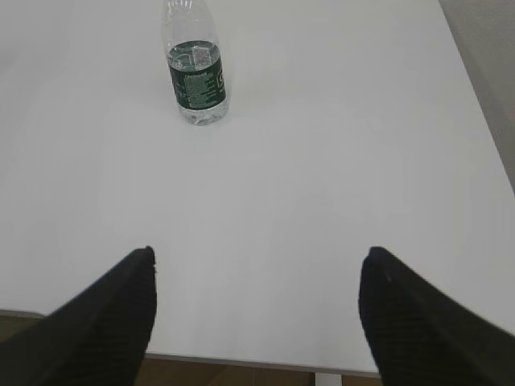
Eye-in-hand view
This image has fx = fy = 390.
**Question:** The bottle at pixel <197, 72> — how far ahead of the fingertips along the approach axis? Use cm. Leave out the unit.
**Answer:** 33.4

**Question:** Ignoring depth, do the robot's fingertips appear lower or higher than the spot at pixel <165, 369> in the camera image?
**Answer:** Higher

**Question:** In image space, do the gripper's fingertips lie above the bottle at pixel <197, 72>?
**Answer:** No

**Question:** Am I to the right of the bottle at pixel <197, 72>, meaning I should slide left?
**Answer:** Yes

